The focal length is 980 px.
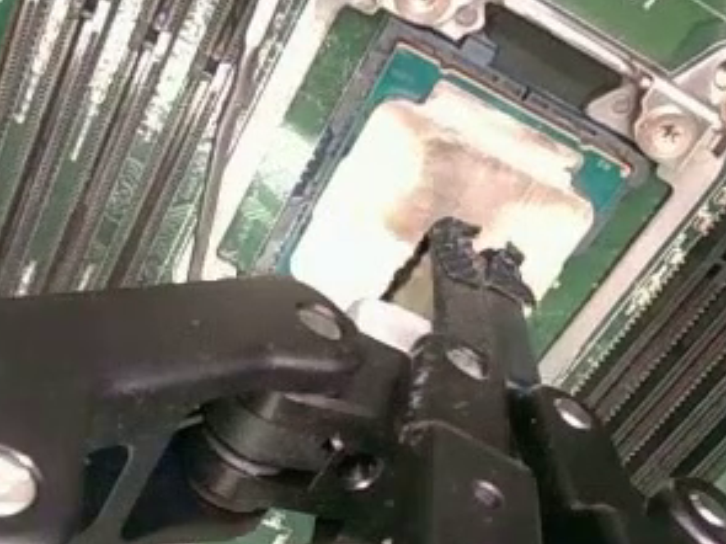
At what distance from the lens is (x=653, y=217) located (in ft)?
0.569

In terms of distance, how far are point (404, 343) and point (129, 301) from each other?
0.153 ft

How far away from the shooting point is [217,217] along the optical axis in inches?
6.96

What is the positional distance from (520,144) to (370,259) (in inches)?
1.29

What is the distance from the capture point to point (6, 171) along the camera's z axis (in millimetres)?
172

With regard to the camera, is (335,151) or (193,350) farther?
(335,151)

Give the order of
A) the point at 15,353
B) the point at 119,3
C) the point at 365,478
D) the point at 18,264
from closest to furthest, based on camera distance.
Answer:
the point at 15,353 → the point at 365,478 → the point at 119,3 → the point at 18,264

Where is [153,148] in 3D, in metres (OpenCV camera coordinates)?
(-0.036, -0.021, 0.171)

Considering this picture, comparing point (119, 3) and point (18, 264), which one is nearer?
point (119, 3)

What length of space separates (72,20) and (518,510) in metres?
0.110

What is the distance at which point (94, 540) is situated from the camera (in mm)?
94

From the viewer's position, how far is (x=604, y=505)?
105 millimetres

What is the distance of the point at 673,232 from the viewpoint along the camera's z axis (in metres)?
0.176

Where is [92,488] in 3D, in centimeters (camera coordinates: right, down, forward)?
(-2.6, 2.1, 9.4)

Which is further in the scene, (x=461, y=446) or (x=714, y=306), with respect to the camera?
(x=714, y=306)

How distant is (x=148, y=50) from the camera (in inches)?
6.38

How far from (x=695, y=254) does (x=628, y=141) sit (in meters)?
0.028

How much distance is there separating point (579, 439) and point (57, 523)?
7.1 centimetres

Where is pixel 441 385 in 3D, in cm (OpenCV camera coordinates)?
(0.9, 1.3, 11.5)

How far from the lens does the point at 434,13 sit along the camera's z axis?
0.153 m

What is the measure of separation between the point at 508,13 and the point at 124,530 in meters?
0.100

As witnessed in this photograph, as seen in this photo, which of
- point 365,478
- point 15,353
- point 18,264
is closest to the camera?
point 15,353

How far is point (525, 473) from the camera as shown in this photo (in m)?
0.098
